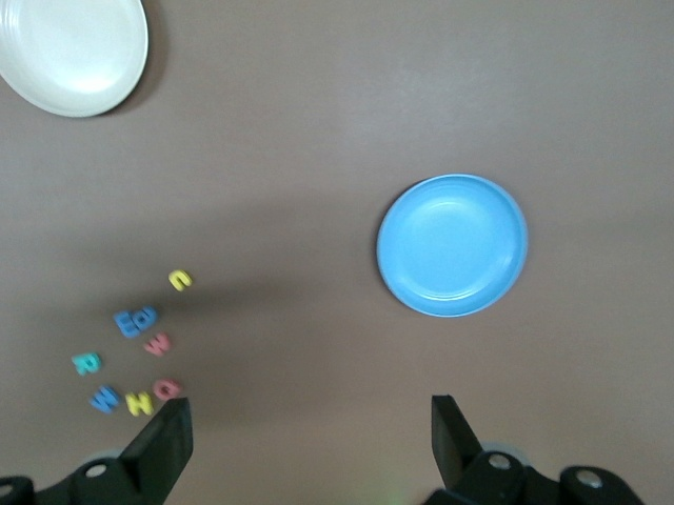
distant one of the spot at pixel (68, 444), the spot at pixel (642, 92)	the spot at pixel (68, 444)
measured depth of the spot at pixel (491, 288)	22.4in
range to the spot at pixel (616, 35)	19.8in
